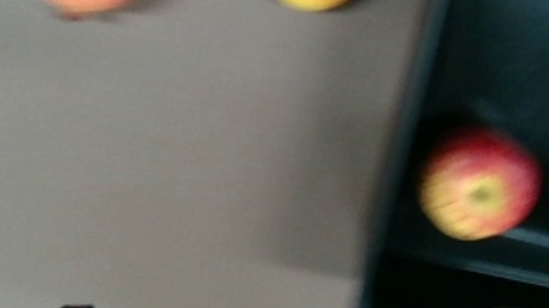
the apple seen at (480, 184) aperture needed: 3.0 inches
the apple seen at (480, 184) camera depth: 16.9 inches
